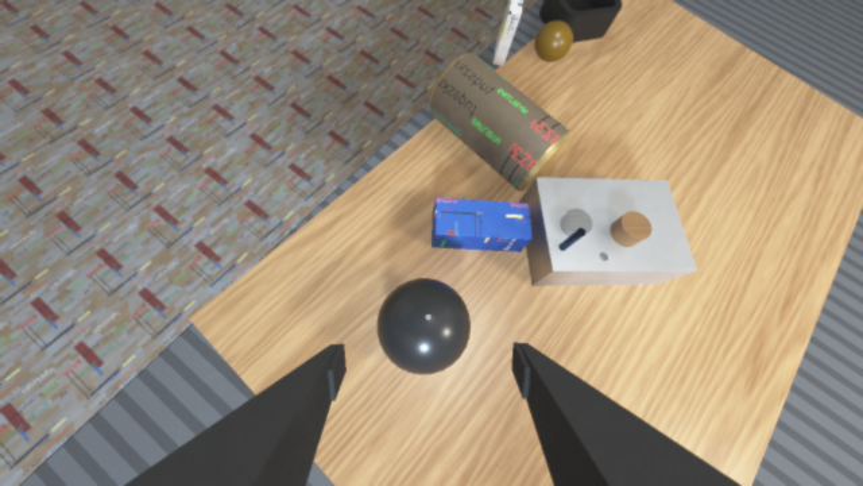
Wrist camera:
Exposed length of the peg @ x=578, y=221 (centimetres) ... 0.8
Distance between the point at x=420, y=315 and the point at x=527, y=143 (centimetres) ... 16.7
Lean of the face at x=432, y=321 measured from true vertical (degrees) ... 83
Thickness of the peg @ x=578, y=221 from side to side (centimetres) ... 2.3
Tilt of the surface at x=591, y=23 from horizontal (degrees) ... 90
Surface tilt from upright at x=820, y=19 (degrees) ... 90
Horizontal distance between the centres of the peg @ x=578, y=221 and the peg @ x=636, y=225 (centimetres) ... 4.2
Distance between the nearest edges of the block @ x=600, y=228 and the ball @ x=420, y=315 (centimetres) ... 7.1
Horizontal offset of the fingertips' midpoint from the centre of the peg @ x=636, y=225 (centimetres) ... 19.5
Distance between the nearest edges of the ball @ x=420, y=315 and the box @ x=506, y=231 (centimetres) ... 3.9
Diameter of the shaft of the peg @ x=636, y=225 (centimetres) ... 2.4
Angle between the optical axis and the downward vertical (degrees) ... 23
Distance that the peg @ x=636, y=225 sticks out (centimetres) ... 1.6
